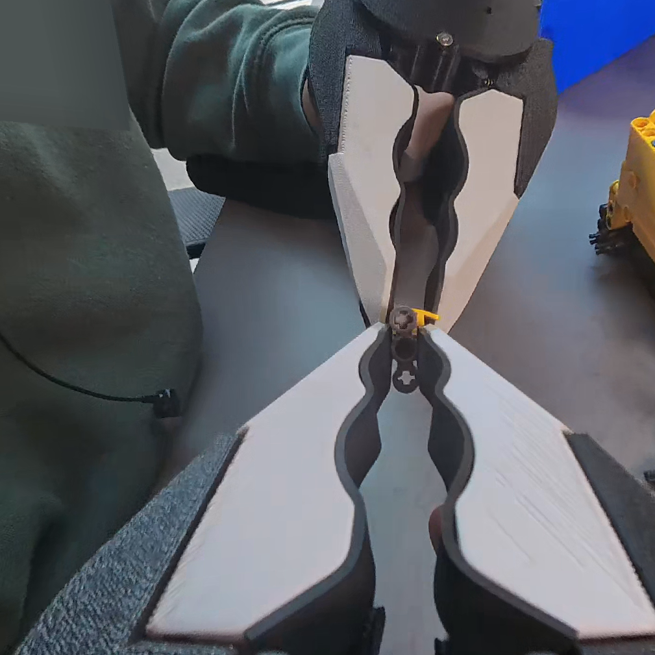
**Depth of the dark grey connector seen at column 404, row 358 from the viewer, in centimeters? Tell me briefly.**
14.9 centimeters or so.

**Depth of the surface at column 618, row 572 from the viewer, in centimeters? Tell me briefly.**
6.1 centimeters or so.

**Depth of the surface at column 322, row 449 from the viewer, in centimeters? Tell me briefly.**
9.0 centimeters or so.

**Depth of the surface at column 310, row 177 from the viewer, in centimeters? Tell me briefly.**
35.0 centimeters or so.

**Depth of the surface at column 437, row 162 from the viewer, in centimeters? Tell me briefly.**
22.9 centimeters or so.

